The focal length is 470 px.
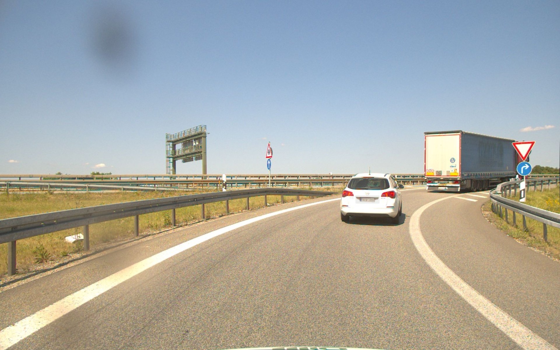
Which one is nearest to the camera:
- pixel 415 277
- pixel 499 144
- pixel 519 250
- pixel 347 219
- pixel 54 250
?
pixel 415 277

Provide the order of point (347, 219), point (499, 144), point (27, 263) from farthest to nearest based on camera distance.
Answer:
point (499, 144), point (347, 219), point (27, 263)

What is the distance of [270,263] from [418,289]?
2494mm

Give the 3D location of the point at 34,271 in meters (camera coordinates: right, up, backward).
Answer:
(-3.58, -1.35, -6.73)

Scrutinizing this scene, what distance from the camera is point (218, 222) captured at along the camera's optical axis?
12632mm

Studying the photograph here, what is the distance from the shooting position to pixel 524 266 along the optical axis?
7.91m

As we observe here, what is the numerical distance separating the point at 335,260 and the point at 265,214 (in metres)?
7.41

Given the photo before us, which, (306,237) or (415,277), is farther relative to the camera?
(306,237)

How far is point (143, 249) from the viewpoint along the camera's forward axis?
27.2 ft

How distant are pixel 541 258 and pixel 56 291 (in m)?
8.10

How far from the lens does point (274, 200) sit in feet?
73.3

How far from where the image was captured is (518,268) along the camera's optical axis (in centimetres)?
777

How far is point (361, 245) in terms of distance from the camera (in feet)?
32.4

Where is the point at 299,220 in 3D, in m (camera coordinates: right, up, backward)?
(0.44, -1.37, -13.96)

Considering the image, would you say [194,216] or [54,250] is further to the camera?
[194,216]

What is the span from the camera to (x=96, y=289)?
5.66 m

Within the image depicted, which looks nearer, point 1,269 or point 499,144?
point 1,269

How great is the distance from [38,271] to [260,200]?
15.2 m

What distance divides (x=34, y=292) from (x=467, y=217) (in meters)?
14.0

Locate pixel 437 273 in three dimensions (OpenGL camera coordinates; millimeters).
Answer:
(2343, -1482, -7232)

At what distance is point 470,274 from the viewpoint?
23.6 feet

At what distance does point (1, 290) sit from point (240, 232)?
595cm

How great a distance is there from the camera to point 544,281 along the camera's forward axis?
6853 mm
